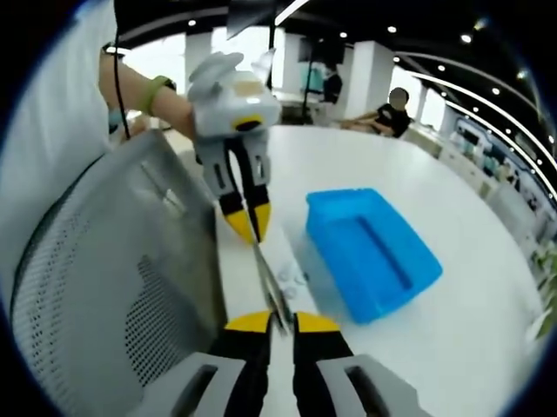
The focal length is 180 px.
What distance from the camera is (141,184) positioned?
0.502 ft

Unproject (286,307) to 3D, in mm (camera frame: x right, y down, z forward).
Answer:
(5, 87, 173)

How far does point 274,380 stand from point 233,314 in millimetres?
79

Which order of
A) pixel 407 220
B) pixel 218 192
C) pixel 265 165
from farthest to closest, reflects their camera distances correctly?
pixel 407 220 > pixel 265 165 > pixel 218 192

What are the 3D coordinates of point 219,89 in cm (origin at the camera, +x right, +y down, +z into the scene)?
(-5.0, -10.9, 11.6)

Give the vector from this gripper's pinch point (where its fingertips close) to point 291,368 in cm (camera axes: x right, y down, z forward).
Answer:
(0.6, 7.1, 0.3)

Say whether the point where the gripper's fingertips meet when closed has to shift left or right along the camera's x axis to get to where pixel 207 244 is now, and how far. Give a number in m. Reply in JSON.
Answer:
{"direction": "left", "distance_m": 0.103}

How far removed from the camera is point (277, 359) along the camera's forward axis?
0.135 metres

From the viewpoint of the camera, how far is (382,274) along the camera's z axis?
20.7cm

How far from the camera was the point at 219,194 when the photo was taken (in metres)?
0.184

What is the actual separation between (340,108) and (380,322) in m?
4.315

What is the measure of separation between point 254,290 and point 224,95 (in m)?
0.189

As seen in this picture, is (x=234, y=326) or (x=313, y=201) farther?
(x=313, y=201)

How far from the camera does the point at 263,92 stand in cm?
12.9

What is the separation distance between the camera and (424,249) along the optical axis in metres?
0.177

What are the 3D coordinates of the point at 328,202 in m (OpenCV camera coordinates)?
(0.065, -0.027, 0.249)

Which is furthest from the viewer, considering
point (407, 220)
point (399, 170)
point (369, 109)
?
point (369, 109)

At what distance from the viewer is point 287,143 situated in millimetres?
525

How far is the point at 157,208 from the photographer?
16.7cm

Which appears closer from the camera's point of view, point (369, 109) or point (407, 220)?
point (407, 220)

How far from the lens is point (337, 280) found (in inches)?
7.57

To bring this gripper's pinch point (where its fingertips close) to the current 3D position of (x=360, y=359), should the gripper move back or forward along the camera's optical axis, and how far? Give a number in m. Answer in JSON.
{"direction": "back", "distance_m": 0.076}

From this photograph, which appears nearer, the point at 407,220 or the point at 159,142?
the point at 159,142

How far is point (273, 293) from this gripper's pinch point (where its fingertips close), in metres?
0.063

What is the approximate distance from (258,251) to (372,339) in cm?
17.0

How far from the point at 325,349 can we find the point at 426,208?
443 millimetres
